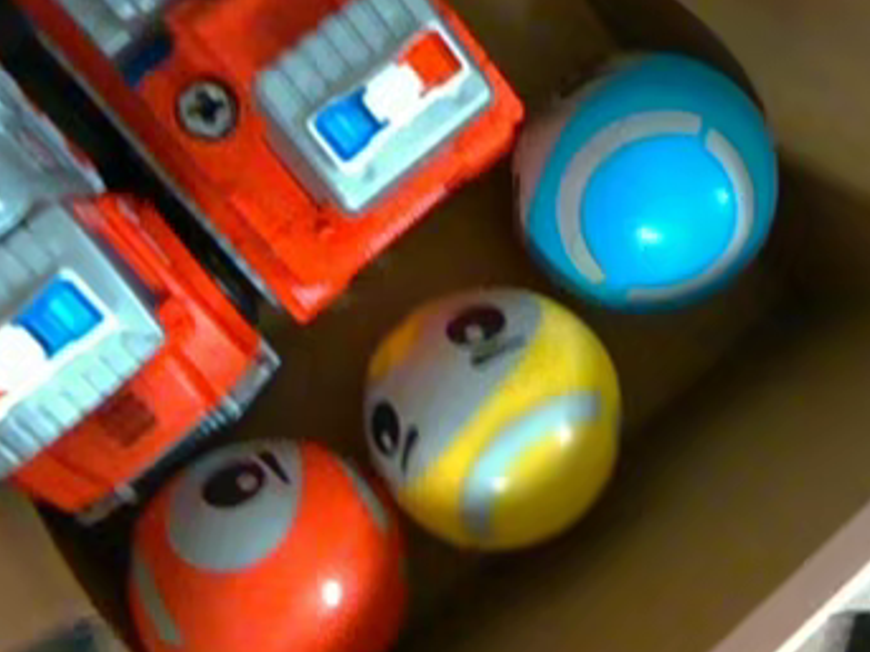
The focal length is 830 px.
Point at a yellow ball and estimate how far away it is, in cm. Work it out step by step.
Location: (493, 389)
Endpoints: (493, 290), (493, 549)
Apparent size = 549 - 290 = 259 px
Real size ≈ 5.5 cm
Distance from the camera = focal length * real size / apparent size = 830 * 5.5 / 259 = 17.6 cm
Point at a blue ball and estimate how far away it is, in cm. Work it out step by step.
Location: (645, 163)
Endpoints: (542, 260), (759, 115)
Apparent size = sqrt((759 - 542)^2 + (260 - 115)^2) = 261 px
Real size ≈ 5.6 cm
Distance from the camera = focal length * real size / apparent size = 830 * 5.6 / 261 = 17.8 cm
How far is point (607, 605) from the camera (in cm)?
17.3
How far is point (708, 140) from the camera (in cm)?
16.7
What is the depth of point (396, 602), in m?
0.177
